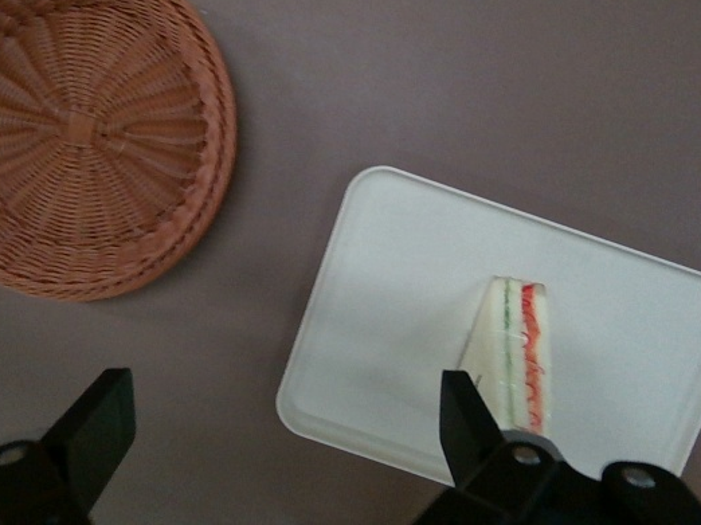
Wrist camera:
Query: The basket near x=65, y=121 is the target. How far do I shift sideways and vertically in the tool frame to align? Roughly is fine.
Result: Left by 23 cm, up by 8 cm.
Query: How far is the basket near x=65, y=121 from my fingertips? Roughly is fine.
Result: Approximately 40 cm.
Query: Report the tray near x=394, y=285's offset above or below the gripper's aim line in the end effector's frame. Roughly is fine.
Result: Down by 7 cm.
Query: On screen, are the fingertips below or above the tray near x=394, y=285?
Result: Below.
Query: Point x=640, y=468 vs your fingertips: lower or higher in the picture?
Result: Lower.
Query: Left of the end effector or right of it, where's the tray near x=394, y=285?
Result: Right.
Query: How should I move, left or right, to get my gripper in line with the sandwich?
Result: Right.
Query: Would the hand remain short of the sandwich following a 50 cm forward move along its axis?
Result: No.
